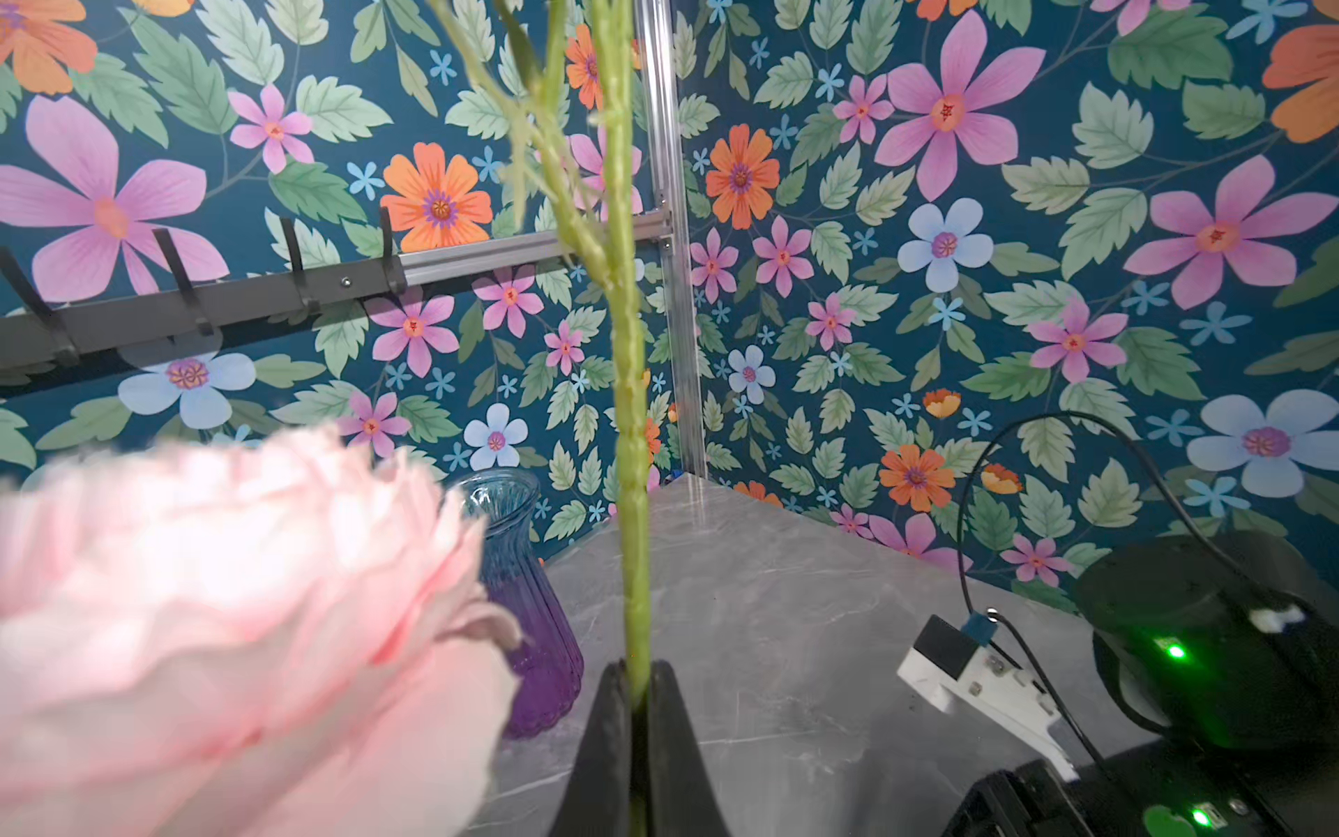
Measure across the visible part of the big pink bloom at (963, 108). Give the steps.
True span ≈ 11.9 cm
Endpoints: (887, 88), (1010, 121)
Span in the image = √((1010 − 887)² + (121 − 88)²) = 127 px
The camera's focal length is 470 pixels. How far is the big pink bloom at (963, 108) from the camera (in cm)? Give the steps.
Distance = focal length × true span ÷ span in the image = 470 × 11.9 ÷ 127 = 44.0 cm
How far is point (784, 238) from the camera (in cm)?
62.8
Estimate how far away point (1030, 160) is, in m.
0.432
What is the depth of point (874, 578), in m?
0.555
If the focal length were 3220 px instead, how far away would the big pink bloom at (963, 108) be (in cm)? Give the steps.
Distance = focal length × true span ÷ span in the image = 3220 × 11.9 ÷ 127 = 301.7 cm
